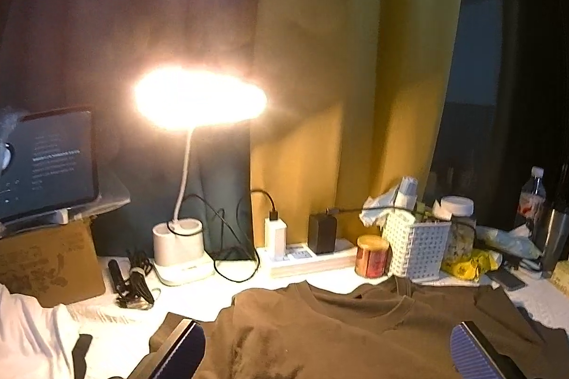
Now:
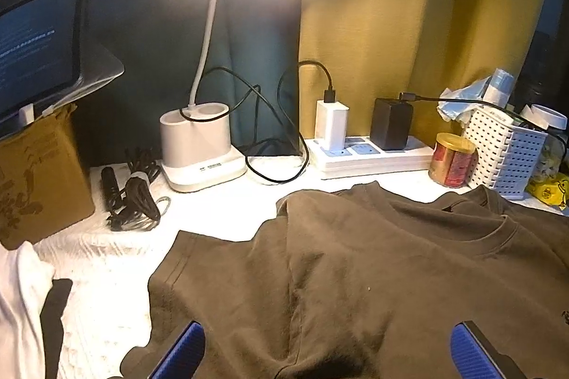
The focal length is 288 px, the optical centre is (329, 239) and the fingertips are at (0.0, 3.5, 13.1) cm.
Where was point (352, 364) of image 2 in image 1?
out of view
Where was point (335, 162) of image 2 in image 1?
[277, 266]
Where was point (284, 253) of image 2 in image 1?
[231, 326]
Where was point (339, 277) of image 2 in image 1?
[263, 341]
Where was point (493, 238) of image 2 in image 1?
[393, 314]
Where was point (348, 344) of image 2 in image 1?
[263, 378]
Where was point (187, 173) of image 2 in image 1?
[172, 271]
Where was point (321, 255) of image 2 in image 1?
[252, 328]
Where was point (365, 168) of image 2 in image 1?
[301, 269]
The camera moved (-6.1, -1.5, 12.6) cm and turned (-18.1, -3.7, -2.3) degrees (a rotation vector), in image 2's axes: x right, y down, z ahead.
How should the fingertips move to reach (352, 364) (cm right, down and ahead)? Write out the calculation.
Same point in image 1: out of view, so can't triangulate
Estimated depth ≈ 16.1 cm
Right of the camera ≈ 1.4 cm
Down from the camera ≈ 7.4 cm
Offset = (right, down, depth) − fingertips = (1.4, 7.4, 16.1) − (0.0, 3.5, 13.1) = (1.4, 3.9, 3.0) cm
Between the fingers? no
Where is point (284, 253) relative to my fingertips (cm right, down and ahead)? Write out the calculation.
Same point in image 1: (231, 326)
Lens distortion: too large to triangulate
Estimated depth ≈ 20.0 cm
Right of the camera = (x − centre x) × depth / focal length = (284 − 329) × 20.0 / 288 = -3.1 cm
Down from the camera = (y − centre y) × depth / focal length = (253 − 239) × 20.0 / 288 = 1.0 cm
Offset = (right, down, depth) − fingertips = (-3.1, 1.0, 20.0) − (0.0, 3.5, 13.1) = (-3.1, -2.5, 6.9) cm
Between the fingers? no
